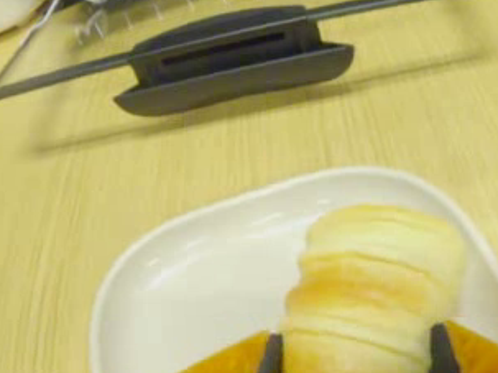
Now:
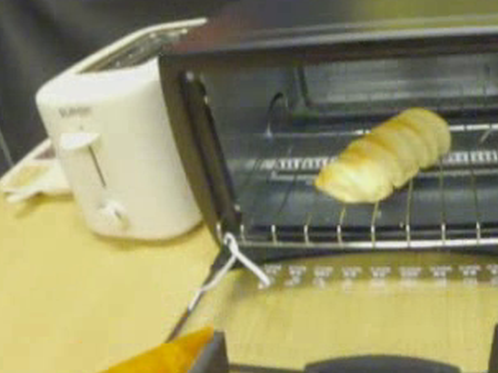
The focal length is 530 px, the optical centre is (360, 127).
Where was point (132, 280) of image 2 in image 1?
out of view
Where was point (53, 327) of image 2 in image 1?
out of view
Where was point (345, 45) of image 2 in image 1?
out of view
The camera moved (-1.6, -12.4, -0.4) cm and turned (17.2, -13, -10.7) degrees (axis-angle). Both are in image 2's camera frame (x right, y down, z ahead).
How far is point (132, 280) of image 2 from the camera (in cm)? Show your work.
Same point in image 1: out of view, so can't triangulate
Estimated depth ≈ 37.4 cm
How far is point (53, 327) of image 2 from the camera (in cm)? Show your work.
Same point in image 1: out of view, so can't triangulate
Estimated depth ≈ 31.9 cm
